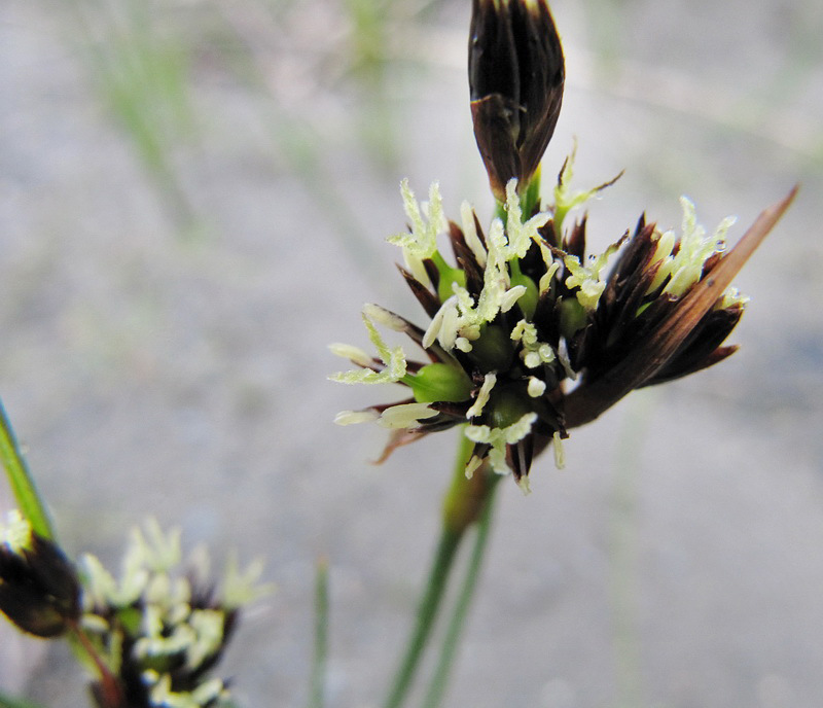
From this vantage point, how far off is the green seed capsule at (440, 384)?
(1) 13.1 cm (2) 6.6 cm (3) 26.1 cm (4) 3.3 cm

(4)

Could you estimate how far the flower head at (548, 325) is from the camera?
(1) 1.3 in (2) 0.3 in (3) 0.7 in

(1)

